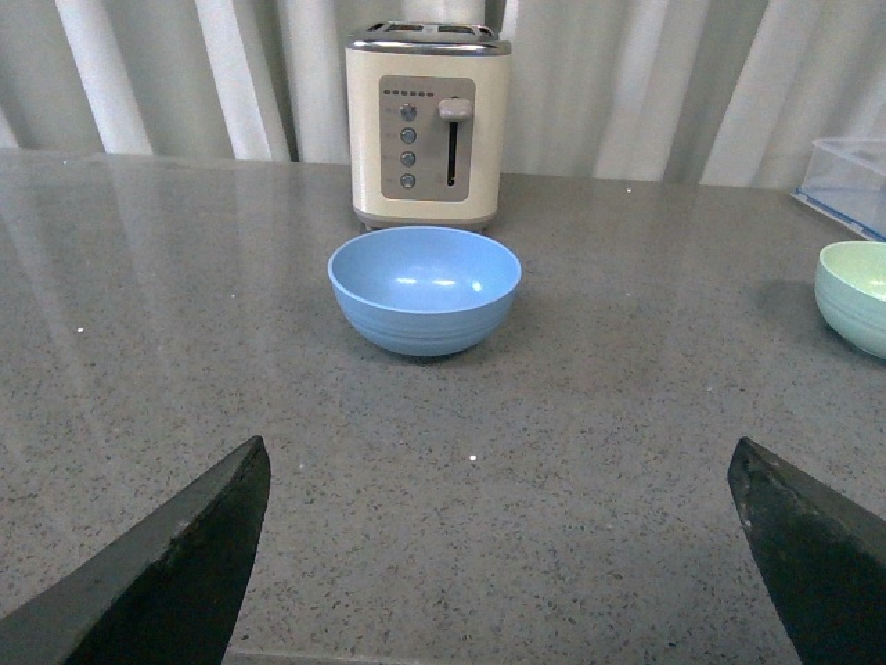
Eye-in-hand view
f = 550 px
**Which way should the end effector shift to line up with the blue bowl at pixel (425, 290), left or right?
Options: right | left**
left

**Should the jaws be shifted right to match up with the green bowl at pixel (857, 294)?
Options: No | Yes**
Yes

**What is the projected distance from the fingertips to the green bowl at pixel (857, 294) along the approach direction?
Options: 56 centimetres | 27 centimetres | 13 centimetres**
27 centimetres

**Quick one: depth of the blue bowl at pixel (425, 290)?
Options: 45 centimetres | 29 centimetres**
45 centimetres

